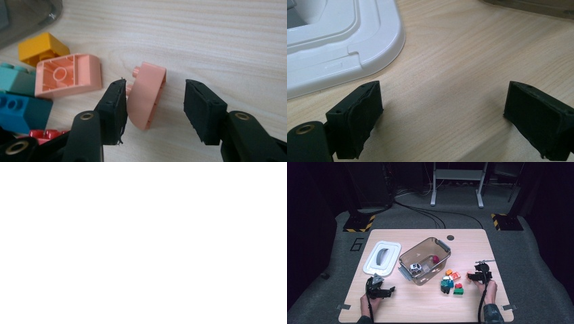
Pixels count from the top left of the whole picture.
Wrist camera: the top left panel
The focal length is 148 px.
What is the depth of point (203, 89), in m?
0.083
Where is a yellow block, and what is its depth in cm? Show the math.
Position in the image: (42, 47)
Edges: (37, 35), (45, 58)
Span in pixels = √((45 - 37)² + (58 - 35)²) = 24 px
Physical span ≈ 2.2 cm
Distance from the camera = focal length × physical span / span in pixels = 148 × 2.2 / 24 = 13.6 cm
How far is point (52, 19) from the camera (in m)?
0.178
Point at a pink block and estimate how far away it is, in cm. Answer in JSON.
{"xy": [147, 94], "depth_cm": 9.8}
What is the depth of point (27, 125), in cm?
12.4
